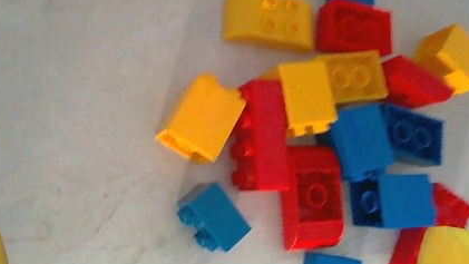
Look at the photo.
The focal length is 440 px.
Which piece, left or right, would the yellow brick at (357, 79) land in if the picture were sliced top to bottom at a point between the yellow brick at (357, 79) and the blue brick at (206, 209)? Right
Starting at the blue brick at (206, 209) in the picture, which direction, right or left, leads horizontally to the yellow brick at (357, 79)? Right
